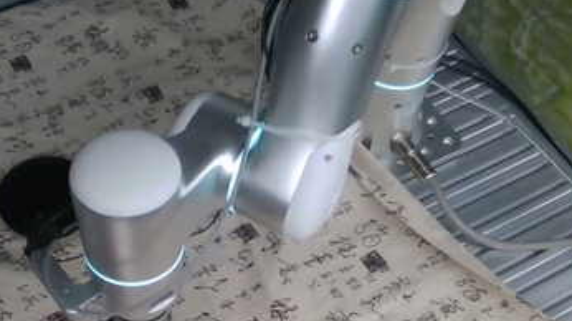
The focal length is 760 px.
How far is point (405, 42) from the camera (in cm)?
100.4
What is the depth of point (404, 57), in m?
1.026
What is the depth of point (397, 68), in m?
1.046
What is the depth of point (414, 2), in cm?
95.3
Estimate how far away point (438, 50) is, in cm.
103.5
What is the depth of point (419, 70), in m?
1.051
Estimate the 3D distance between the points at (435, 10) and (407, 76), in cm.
11.9
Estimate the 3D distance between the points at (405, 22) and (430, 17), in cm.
3.1
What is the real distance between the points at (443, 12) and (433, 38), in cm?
4.8
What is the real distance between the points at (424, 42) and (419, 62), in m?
0.037
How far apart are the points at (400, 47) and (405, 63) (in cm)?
3.1
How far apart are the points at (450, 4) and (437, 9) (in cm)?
1.6
